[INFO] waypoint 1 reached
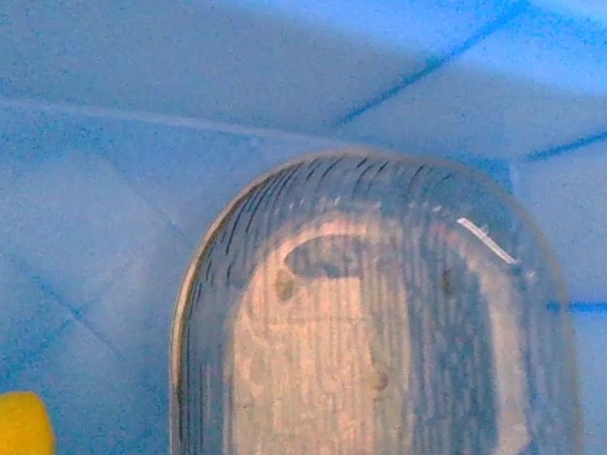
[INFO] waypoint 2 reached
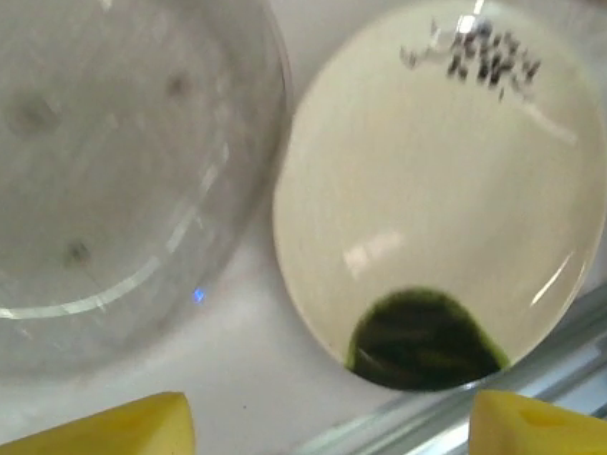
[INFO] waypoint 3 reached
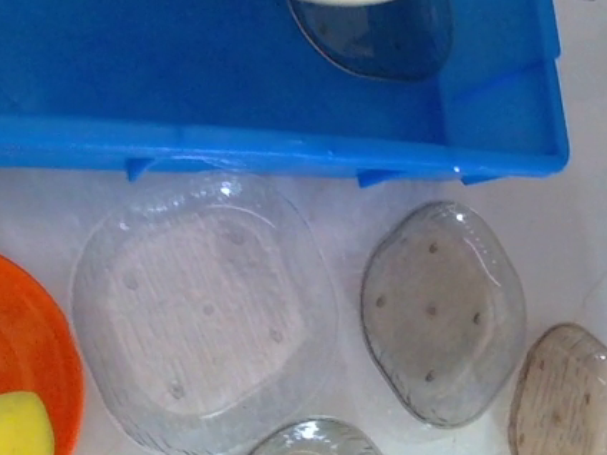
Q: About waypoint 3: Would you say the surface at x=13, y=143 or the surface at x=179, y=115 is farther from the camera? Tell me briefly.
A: The surface at x=179, y=115, I'd say.
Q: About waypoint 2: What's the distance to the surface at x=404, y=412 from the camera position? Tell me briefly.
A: Around 23.9 centimeters.
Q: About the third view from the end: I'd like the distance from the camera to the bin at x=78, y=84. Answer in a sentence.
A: The camera is 13.8 centimeters from the bin at x=78, y=84.
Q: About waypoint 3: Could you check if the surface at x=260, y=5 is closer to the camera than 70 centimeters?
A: yes
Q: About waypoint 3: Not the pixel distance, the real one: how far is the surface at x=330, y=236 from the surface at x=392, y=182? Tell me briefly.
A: 6.9 centimeters
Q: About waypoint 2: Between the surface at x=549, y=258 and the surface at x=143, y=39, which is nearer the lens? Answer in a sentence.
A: It's the surface at x=143, y=39.
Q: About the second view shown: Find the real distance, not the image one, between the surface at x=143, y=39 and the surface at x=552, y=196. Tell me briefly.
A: About 18.4 centimeters apart.
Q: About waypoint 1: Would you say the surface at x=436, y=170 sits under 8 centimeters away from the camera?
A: no
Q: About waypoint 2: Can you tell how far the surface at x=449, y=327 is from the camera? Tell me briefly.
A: About 23.4 centimeters.
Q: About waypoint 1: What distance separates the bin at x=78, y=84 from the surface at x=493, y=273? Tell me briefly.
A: Close to 15.2 centimeters.
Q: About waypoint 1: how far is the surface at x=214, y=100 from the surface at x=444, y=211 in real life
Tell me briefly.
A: 9.4 centimeters
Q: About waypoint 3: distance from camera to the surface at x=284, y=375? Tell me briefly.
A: Maybe 33.7 centimeters.
